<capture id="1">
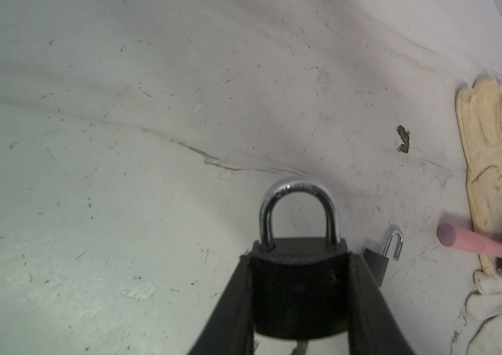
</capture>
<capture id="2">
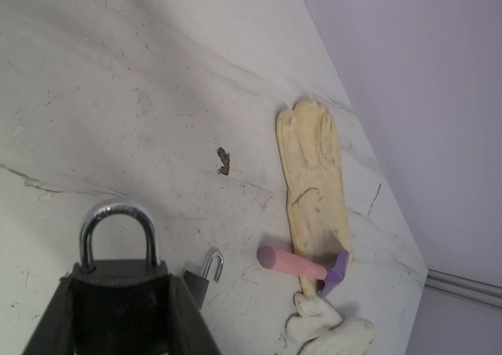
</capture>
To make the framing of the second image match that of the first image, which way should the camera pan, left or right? Left.
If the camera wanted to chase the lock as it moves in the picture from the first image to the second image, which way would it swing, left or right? Left.
